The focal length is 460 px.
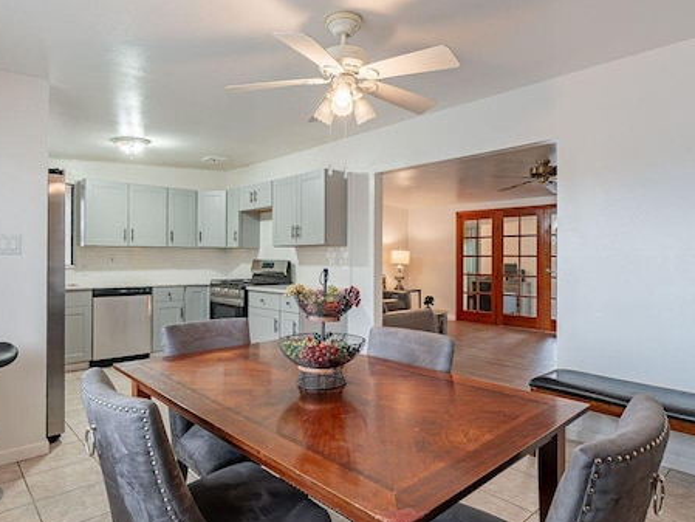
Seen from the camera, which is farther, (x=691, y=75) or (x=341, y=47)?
(x=691, y=75)

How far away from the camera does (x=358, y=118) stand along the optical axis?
2353 millimetres

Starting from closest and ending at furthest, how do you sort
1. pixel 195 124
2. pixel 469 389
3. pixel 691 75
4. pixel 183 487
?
pixel 183 487
pixel 469 389
pixel 691 75
pixel 195 124

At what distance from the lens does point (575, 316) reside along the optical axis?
3010 millimetres

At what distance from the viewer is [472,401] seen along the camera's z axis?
61.0 inches

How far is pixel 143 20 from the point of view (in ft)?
7.44

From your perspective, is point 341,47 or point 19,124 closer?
point 341,47

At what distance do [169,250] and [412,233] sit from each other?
522 centimetres

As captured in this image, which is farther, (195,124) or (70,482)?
(195,124)

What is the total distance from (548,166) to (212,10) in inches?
142

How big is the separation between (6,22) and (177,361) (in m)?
1.90

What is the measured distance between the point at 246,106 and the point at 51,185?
4.83ft

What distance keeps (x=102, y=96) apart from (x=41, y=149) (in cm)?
65

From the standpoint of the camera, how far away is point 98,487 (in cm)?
251

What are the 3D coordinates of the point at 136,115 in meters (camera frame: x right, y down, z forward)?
(-1.75, -1.21, 3.79)

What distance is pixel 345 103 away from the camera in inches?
83.7

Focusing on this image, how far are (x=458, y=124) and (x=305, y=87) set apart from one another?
4.05 ft

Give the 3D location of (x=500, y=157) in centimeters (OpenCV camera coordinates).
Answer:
(166, -112, 494)

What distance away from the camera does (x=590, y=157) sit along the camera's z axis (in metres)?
2.90

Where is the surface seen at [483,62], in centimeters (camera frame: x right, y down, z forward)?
(82, -120, 274)

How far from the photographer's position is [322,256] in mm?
5020

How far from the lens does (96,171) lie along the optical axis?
5565mm

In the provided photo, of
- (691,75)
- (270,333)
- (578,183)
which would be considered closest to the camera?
(691,75)
